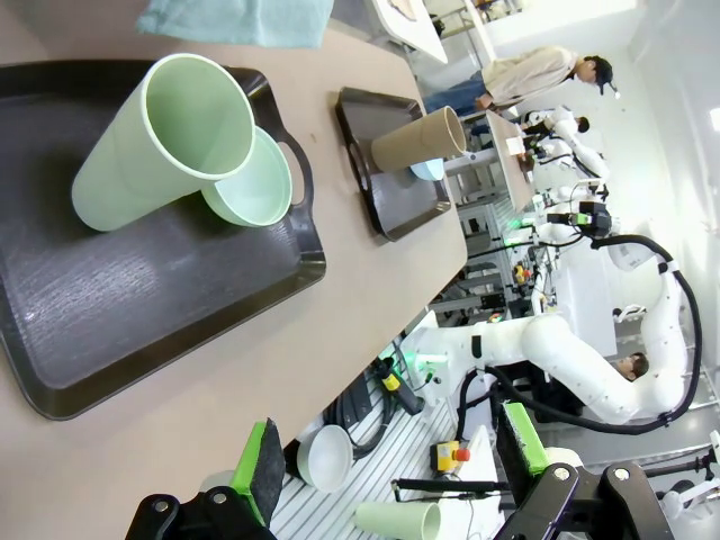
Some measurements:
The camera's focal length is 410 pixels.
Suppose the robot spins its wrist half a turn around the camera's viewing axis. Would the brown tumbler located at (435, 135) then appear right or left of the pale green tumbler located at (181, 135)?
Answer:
left
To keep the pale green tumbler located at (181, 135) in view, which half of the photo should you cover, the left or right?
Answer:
right
